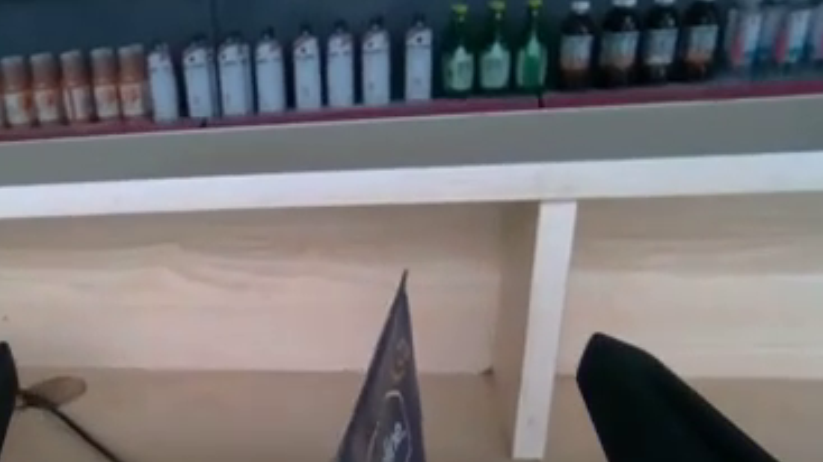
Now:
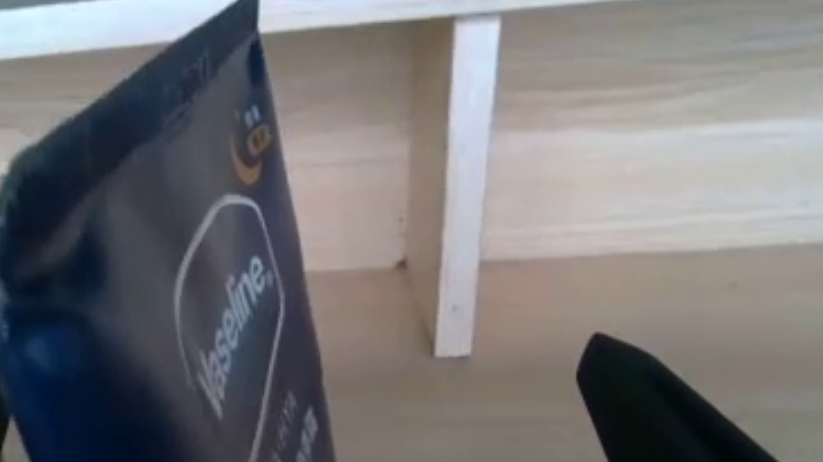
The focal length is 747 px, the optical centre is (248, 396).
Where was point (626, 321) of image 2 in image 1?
hidden
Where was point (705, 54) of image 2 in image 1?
[759, 222]
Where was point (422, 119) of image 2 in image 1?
[513, 264]
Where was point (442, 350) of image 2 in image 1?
[519, 454]
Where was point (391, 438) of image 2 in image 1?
out of view
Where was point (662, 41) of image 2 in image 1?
[722, 209]
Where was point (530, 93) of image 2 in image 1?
[607, 242]
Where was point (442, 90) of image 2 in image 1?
[529, 252]
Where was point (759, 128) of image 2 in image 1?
[809, 282]
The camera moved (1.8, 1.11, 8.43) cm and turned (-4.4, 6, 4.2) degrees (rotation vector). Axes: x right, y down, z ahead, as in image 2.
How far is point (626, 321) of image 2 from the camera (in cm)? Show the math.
In image 1: hidden, so can't triangulate
Estimated depth ≈ 36.0 cm
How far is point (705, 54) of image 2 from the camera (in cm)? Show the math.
In image 1: (759, 222)
Lens distortion: small
With the camera's turn undone = (759, 222) rotated by (4.4, -6, -4.2) degrees = (646, 140)
Parallax in y = 140 - 54 = 86 px
Pixels from centre = 140 - 396 = -256 px
Depth = (focal length * move down - pixels from centre * move ahead) / parallax = (747 * 1.11 - (-256) * 8.43) / 86 = (829.17 - (-2158.08)) / 86 = 2987.25 / 86 = 34.7 cm
